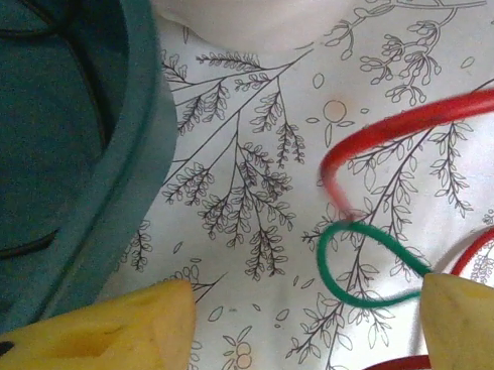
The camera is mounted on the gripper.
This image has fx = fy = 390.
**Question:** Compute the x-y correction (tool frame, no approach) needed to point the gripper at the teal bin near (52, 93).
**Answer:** 9.3 cm left and 2.9 cm up

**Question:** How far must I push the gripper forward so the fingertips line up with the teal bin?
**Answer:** ~6.9 cm

